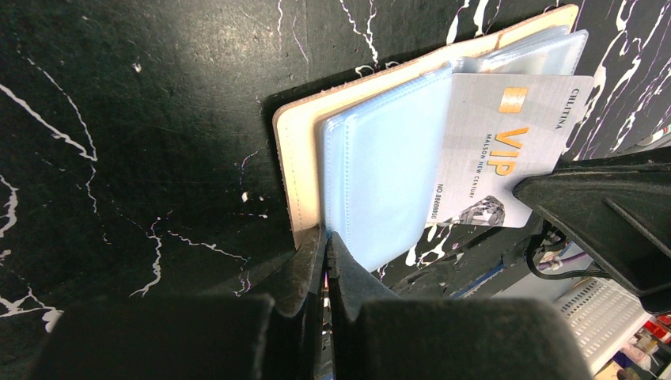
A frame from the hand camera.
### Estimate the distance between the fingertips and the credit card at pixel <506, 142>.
about 90 mm

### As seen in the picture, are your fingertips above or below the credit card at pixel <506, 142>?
below

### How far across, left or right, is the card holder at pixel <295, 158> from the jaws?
left 9 mm

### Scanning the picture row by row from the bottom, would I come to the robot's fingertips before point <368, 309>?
no

